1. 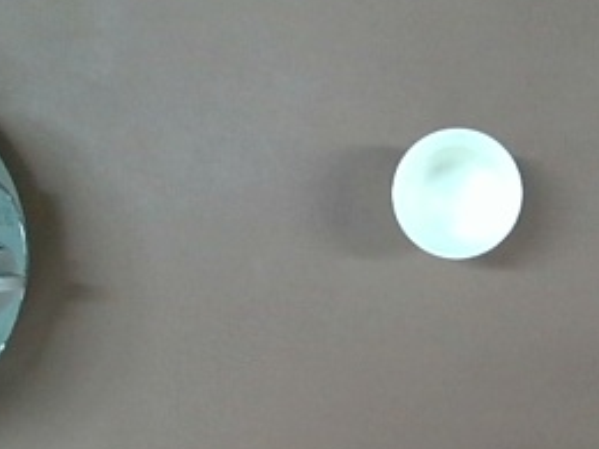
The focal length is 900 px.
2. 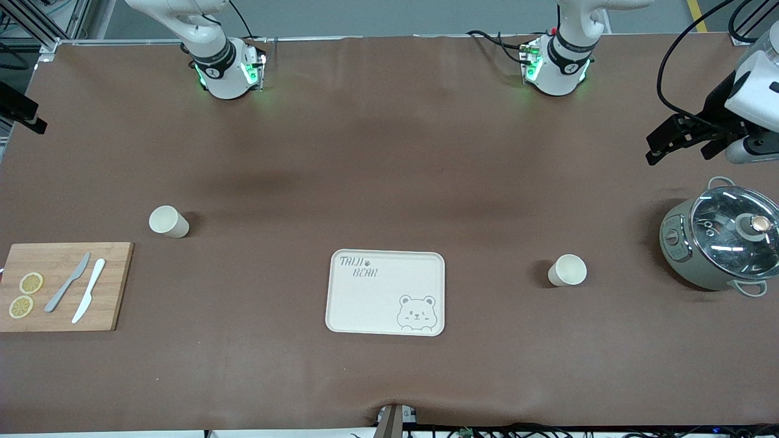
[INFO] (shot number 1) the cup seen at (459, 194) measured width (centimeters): 7.9
